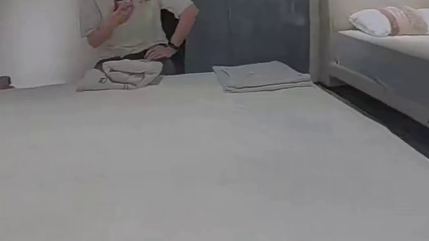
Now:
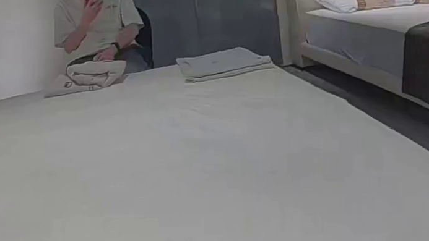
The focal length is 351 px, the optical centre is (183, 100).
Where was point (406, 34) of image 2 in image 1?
out of view
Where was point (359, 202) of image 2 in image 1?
[404, 235]
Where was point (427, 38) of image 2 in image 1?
out of view
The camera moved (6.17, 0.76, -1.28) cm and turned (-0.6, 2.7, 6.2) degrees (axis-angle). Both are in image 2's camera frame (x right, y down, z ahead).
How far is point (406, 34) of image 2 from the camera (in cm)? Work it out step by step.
Match in image 1: out of view, so can't triangulate
Estimated depth ≈ 156.1 cm
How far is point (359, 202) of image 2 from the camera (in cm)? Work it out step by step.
Match in image 1: (404, 235)
Lens distortion: too large to triangulate
Estimated depth ≈ 42.1 cm
